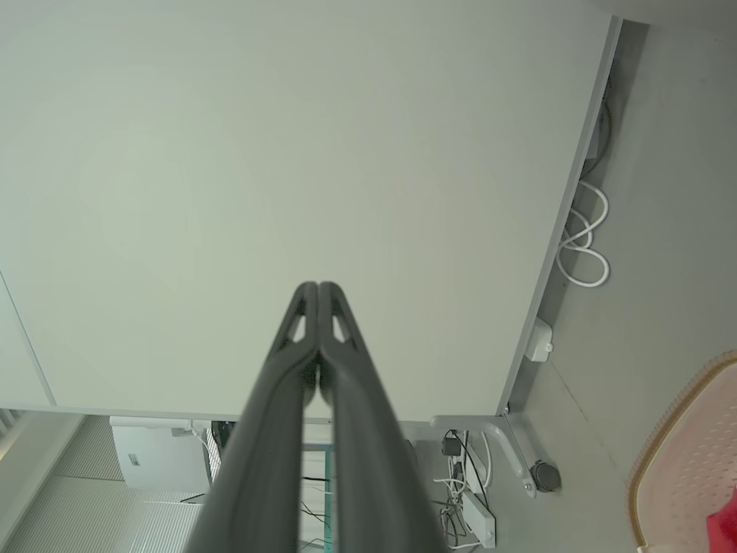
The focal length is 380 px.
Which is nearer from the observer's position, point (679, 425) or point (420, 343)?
point (679, 425)

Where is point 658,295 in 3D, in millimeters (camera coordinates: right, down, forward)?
(457, 30, 638)

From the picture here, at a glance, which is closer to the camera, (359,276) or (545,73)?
(545,73)

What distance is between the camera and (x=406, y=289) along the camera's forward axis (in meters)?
0.82

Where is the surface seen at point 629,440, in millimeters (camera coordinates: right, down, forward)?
(450, 284, 690)

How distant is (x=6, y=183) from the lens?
0.62 meters

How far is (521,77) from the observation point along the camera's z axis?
2.108 feet

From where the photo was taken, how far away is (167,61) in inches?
22.43

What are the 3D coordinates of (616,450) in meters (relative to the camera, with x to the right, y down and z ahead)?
(0.445, 0.313, 0.716)

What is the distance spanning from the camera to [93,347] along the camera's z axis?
82.9cm

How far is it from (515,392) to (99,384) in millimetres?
1118

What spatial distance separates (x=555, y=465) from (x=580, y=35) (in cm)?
87.0

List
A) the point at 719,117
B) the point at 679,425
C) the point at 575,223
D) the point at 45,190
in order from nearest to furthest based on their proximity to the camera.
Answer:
the point at 679,425
the point at 719,117
the point at 45,190
the point at 575,223

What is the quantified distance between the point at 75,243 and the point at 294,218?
45.9 cm

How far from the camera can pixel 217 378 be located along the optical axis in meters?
0.90

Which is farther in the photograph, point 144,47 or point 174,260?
point 174,260

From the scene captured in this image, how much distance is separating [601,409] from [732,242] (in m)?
0.38

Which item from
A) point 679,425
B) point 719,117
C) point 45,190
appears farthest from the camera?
point 45,190

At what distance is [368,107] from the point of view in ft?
2.10

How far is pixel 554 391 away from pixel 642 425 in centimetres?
25.6

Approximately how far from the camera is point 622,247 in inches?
28.13

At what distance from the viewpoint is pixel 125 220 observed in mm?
689

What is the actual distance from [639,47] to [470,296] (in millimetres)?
525
